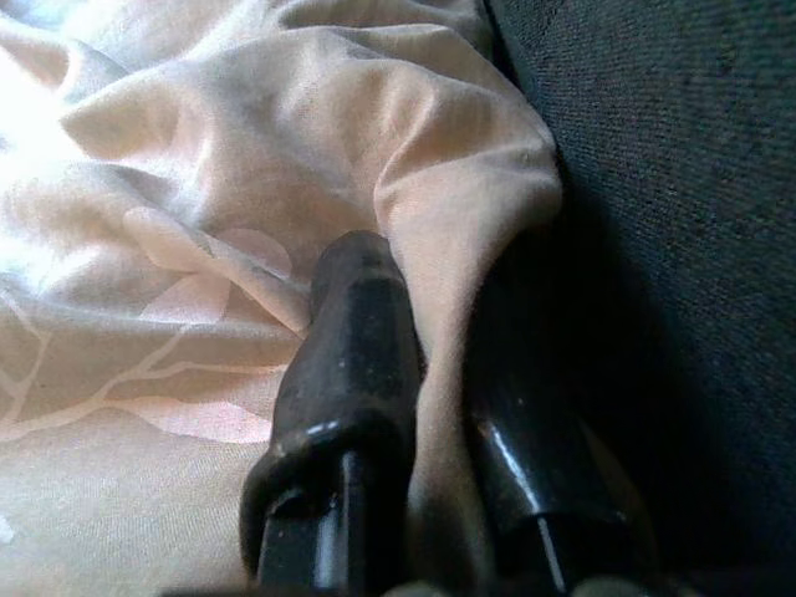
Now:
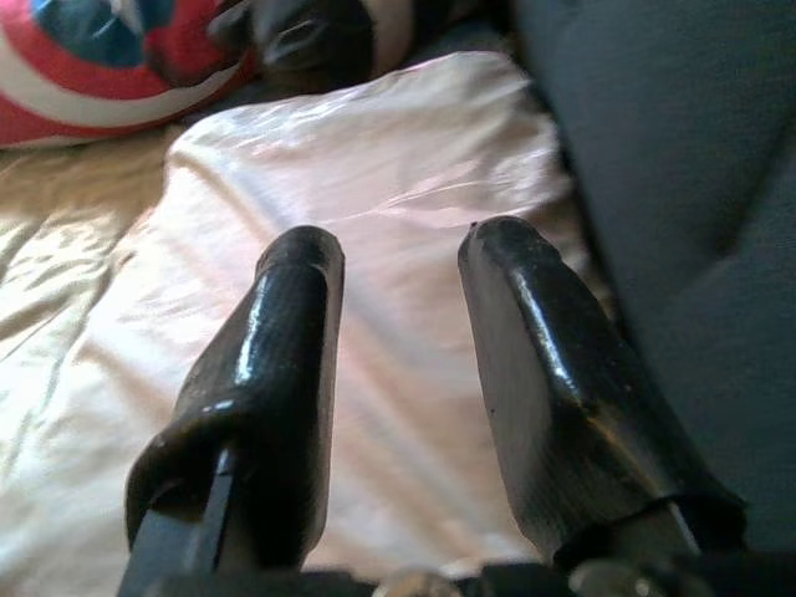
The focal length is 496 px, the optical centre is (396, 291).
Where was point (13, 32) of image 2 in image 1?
out of view
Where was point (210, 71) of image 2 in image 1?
out of view
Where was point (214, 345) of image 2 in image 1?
on the gripper
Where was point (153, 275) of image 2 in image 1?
out of view
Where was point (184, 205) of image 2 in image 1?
out of view
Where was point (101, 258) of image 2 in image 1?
out of view
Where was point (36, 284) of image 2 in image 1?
out of view
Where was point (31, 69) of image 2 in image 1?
out of view
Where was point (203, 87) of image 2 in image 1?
out of view
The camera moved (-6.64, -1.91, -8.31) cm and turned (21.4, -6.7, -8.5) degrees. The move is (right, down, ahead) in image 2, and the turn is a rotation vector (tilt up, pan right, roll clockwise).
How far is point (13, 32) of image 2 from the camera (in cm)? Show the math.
In image 1: out of view, so can't triangulate
Depth ≈ 56.6 cm
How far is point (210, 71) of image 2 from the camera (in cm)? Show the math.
In image 1: out of view, so can't triangulate
Depth ≈ 61.1 cm
